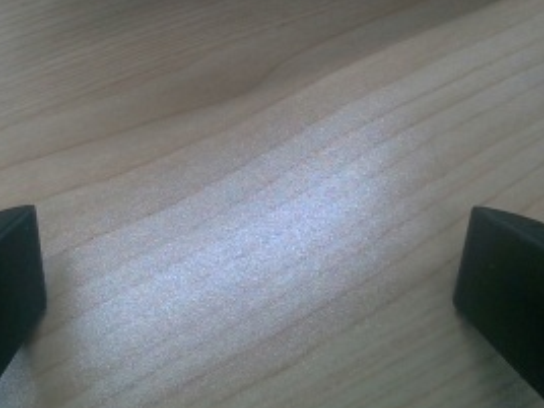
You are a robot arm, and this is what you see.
How far off is point x=506, y=19 from whoever took this picture in cm?
17.6 centimeters
If you measured from the camera, would point x=406, y=5 or point x=364, y=175 be closer?
point x=364, y=175
How far does the camera sit from point x=329, y=331 in cm?
11.9 centimeters
